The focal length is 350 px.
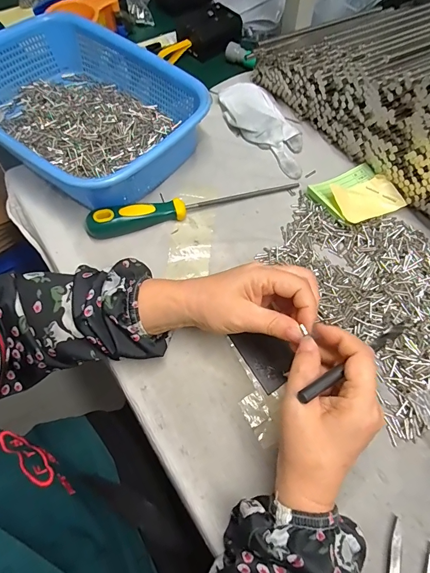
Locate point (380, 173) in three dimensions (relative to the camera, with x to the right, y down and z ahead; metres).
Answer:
(0.203, -0.138, 0.424)

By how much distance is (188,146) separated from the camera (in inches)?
17.83

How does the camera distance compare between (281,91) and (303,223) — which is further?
(281,91)

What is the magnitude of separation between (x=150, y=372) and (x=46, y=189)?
0.853ft

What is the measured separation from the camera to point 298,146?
1.515ft

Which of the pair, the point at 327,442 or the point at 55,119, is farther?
the point at 55,119

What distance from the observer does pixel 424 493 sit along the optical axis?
0.29 metres

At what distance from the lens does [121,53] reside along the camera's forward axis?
464 millimetres

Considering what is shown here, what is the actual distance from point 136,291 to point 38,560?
181 mm

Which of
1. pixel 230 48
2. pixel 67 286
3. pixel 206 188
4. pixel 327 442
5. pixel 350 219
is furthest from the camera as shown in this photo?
pixel 230 48

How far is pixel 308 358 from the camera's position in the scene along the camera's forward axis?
0.832 ft

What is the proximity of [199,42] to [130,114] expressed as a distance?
19.7cm

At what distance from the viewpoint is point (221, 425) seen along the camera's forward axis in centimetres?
31.4

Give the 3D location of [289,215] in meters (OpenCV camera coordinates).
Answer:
(0.090, -0.085, 0.420)

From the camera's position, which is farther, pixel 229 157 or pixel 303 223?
pixel 229 157

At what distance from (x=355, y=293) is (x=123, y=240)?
260 millimetres

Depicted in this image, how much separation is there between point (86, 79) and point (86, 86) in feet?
0.06

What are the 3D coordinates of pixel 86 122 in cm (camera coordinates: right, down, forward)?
(-16.0, -20.5, 44.9)

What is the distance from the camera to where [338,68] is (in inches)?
15.67

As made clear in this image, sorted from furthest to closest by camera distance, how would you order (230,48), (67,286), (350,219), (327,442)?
(230,48) → (350,219) → (67,286) → (327,442)

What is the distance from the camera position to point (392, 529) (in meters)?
0.27

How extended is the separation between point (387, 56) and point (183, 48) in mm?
318

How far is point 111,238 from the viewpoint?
400 millimetres
